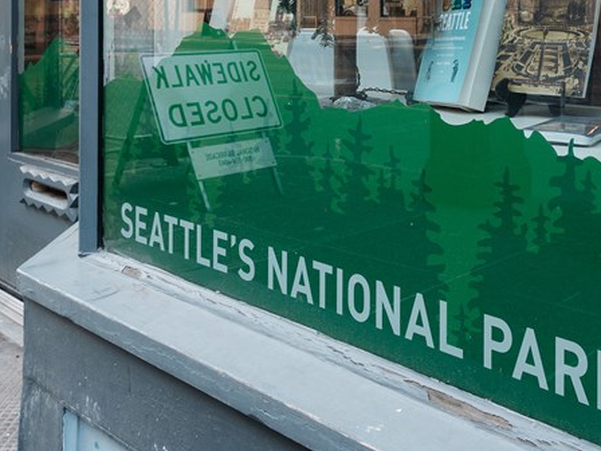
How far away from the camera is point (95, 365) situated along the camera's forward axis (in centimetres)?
272

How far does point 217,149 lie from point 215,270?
26 centimetres

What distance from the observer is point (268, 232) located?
235cm

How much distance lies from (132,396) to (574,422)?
1233 mm

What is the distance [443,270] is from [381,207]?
214 millimetres

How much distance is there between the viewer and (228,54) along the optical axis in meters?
2.52

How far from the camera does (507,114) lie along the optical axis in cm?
179

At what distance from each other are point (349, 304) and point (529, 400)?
50cm

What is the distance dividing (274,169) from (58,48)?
12.7 feet

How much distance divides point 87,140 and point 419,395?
4.55 ft

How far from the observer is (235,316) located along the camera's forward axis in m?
2.41

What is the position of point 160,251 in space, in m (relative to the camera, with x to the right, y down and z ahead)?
(-0.32, 0.06, 2.77)

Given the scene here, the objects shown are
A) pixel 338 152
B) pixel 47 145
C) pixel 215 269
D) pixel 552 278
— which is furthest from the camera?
pixel 47 145

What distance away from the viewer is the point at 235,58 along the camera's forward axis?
249cm

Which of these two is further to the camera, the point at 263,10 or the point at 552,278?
the point at 263,10

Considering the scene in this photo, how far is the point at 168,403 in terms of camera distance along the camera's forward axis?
95.8 inches

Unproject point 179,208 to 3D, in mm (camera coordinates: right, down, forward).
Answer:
(-270, -38, 2682)

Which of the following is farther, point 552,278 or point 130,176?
point 130,176

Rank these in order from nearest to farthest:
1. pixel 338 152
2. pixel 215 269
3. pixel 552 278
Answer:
pixel 552 278 → pixel 338 152 → pixel 215 269

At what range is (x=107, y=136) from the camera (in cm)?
295

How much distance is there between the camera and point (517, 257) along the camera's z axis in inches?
67.2

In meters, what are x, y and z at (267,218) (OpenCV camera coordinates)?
(-0.06, -0.01, 2.34)

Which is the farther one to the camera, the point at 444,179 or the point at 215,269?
the point at 215,269
